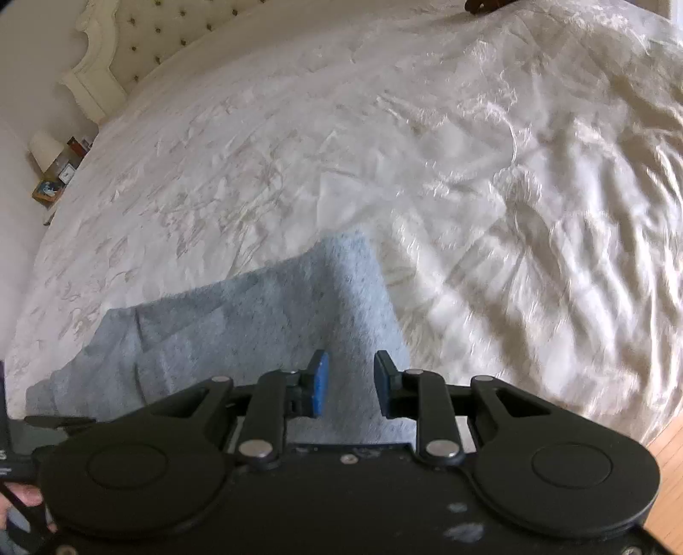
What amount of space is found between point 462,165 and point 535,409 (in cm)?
28.3

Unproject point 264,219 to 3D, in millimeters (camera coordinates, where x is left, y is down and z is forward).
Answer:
(96, -78, 347)

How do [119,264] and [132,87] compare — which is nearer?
[119,264]

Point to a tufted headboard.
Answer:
[111, 56]

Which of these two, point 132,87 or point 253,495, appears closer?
point 253,495

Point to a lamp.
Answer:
(44, 149)

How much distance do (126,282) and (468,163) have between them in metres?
0.47

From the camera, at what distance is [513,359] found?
202 millimetres

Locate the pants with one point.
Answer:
(239, 316)

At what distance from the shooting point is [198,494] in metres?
0.04

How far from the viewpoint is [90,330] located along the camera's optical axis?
1.210ft

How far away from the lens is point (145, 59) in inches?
46.10

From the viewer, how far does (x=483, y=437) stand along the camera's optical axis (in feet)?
0.22

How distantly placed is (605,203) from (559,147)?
8.6 cm

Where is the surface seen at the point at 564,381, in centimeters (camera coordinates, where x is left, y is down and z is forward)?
(-15.2, 6.6, 18.2)

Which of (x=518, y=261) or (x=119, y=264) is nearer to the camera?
(x=518, y=261)

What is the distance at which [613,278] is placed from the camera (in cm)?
19.7

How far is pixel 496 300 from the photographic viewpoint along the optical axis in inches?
8.81

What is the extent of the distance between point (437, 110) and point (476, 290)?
253 millimetres

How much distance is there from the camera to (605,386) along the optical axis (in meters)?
0.17
